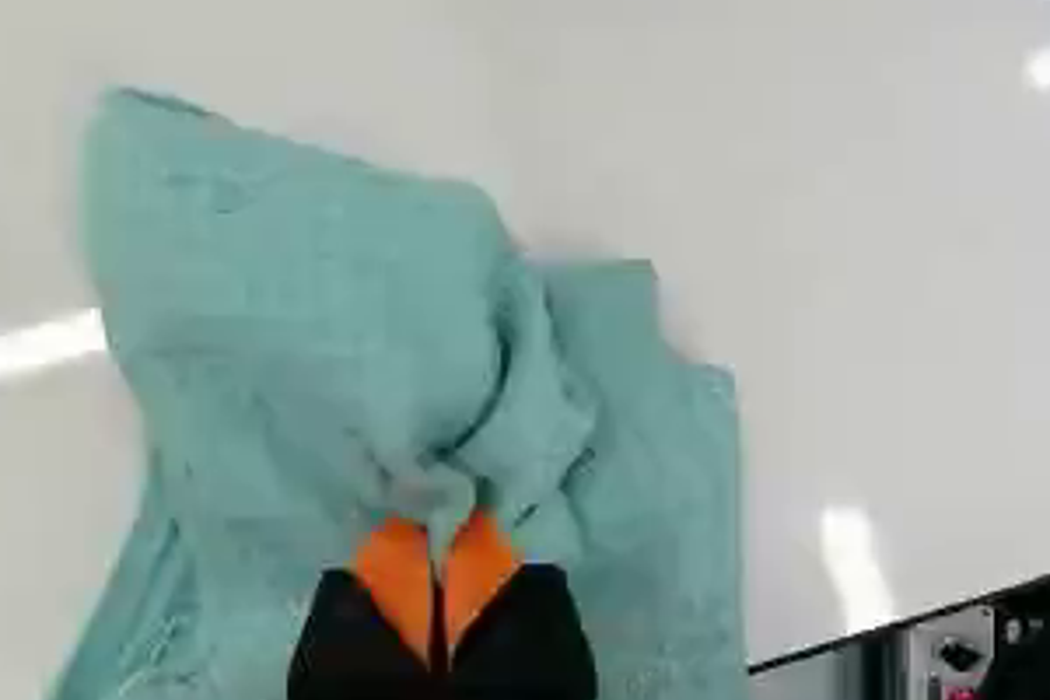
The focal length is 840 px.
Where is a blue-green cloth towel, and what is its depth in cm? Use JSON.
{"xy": [341, 348], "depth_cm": 20.4}
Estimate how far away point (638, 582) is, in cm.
20.1
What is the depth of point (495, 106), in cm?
22.9
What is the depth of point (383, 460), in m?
0.200
